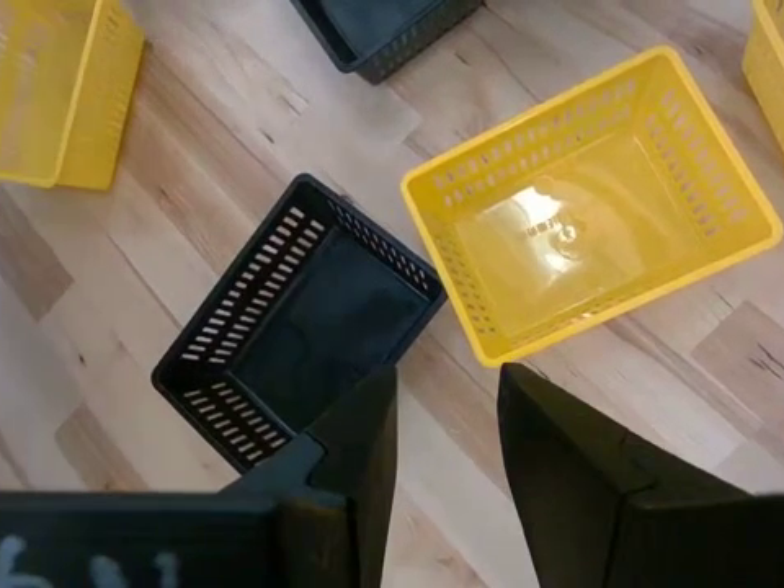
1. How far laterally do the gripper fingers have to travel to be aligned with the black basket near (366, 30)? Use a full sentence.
With respect to the gripper tips, the lateral displacement of the black basket near (366, 30) is 3.5cm to the left.
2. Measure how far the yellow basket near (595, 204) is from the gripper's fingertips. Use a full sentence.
The Euclidean distance from the gripper fingertips to the yellow basket near (595, 204) is 24.5cm.
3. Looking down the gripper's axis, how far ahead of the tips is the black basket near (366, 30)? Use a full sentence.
The axial distance from the jaws to the black basket near (366, 30) is 30.9cm.
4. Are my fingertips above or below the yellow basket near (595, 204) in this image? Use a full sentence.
In the image, the fingertips are below the yellow basket near (595, 204).
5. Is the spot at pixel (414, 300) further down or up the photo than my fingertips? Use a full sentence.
In the photo, the spot at pixel (414, 300) appears further up.
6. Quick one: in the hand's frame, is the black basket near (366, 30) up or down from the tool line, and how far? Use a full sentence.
The up/down move of the end effector in its own frame that lines it up with the black basket near (366, 30) is 10.1cm up.
